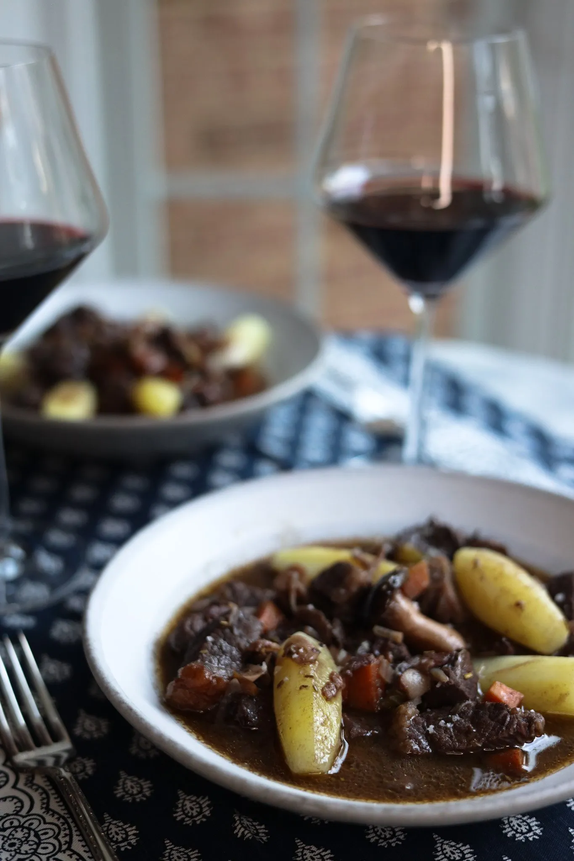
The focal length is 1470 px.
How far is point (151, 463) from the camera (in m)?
0.78
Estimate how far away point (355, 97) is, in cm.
74.1
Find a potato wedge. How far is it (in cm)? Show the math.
Pixel: (305, 706)
Endpoints: (299, 634), (312, 773)
Size in pixels = sqrt((312 - 299)**2 + (773 - 634)**2) = 140 px
Physical size ~ 4.9 cm
Depth = focal length * physical size / size in pixels = 1470 * 4.9 / 140 = 51.5 cm
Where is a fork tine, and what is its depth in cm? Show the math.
Pixel: (42, 691)
Endpoints: (18, 632), (63, 740)
Size in pixels = sqrt((63 - 18)**2 + (740 - 632)**2) = 117 px
Physical size ~ 4.4 cm
Depth = focal length * physical size / size in pixels = 1470 * 4.4 / 117 = 55.3 cm
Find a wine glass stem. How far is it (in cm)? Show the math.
Pixel: (418, 380)
Endpoints: (413, 462), (423, 297)
Size in pixels = sqrt((423 - 413)**2 + (462 - 297)**2) = 165 px
Physical size ~ 8.5 cm
Depth = focal length * physical size / size in pixels = 1470 * 8.5 / 165 = 75.7 cm
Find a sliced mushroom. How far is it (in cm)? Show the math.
Pixel: (420, 626)
Endpoints: (386, 605), (464, 648)
Size in pixels = sqrt((464 - 386)**2 + (648 - 605)**2) = 89 px
Physical size ~ 3.3 cm
Depth = focal length * physical size / size in pixels = 1470 * 3.3 / 89 = 54.5 cm
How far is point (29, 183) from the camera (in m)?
0.62
